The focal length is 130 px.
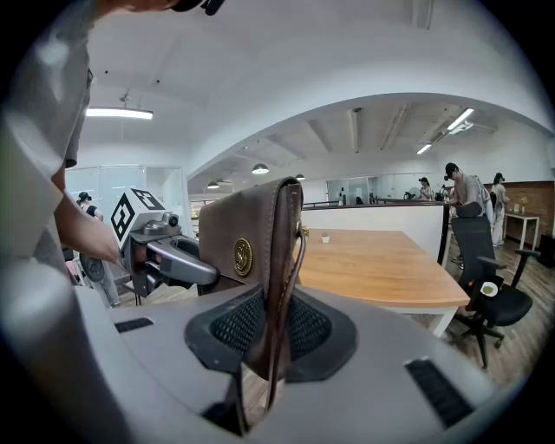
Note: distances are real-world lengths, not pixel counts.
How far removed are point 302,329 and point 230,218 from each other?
11.9 cm

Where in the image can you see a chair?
(508, 307)

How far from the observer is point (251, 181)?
6914 millimetres

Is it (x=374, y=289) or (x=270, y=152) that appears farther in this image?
(x=270, y=152)

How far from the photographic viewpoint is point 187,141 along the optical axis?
2.816 meters

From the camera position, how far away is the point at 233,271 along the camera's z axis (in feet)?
0.433

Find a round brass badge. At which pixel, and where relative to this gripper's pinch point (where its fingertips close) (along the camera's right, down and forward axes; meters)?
[243, 256], offset (-0.027, -0.017, 0.016)

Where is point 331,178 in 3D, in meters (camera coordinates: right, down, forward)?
(2.638, -2.048, 6.090)

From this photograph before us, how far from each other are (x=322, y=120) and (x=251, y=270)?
472.6cm

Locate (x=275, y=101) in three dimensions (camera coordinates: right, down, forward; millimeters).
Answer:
(-47, -1693, 1493)

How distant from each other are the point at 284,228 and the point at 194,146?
3927 mm

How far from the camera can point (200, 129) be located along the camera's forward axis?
2.549 metres

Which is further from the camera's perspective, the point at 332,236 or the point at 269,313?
the point at 332,236

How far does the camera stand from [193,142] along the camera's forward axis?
278.7cm

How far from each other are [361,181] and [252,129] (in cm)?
607.4

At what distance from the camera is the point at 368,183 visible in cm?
561.3

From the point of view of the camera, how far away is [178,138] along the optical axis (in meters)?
2.574

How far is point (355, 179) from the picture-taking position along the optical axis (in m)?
5.990

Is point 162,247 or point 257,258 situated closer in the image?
point 257,258
